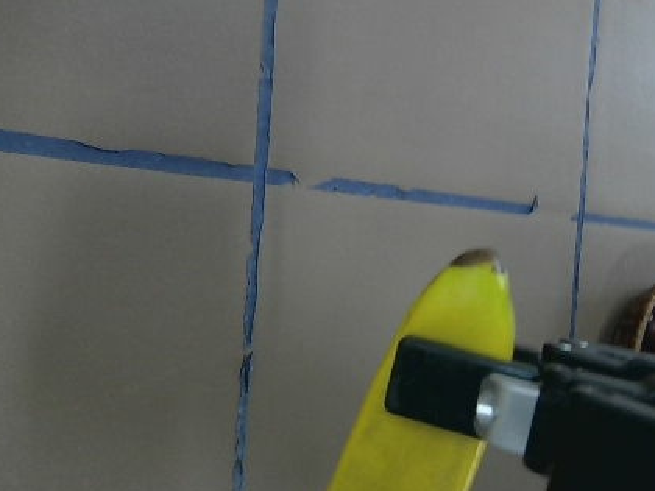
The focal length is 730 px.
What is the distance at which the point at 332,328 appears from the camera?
485 mm

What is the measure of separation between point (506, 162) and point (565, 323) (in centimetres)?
18.5

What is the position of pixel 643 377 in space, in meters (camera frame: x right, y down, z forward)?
(0.090, 0.038, 0.203)

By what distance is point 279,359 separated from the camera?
45.7 cm

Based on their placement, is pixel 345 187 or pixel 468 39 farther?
pixel 468 39

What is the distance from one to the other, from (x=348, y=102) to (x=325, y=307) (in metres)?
0.138

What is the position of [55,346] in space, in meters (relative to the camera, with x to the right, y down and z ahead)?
(-0.133, 0.049, 0.359)

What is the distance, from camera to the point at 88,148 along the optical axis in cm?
36.4

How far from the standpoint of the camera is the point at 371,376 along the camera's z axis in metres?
0.514

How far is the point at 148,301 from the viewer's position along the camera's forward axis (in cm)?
39.2

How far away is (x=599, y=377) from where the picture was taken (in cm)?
18.3

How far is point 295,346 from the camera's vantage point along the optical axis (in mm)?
464

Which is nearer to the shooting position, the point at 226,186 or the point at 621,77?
the point at 226,186

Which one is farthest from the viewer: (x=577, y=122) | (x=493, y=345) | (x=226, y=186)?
(x=577, y=122)

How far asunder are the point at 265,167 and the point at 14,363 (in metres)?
0.177

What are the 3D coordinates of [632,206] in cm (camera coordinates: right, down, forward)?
(33.3, -4.3, 78.0)

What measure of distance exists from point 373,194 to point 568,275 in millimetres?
284

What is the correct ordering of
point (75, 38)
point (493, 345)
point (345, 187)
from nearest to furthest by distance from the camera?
1. point (493, 345)
2. point (75, 38)
3. point (345, 187)

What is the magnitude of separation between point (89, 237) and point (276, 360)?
0.145m

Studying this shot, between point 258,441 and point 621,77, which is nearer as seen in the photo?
point 258,441

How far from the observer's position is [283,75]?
0.444m

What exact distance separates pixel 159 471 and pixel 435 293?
258mm

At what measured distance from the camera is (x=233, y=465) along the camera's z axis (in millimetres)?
436
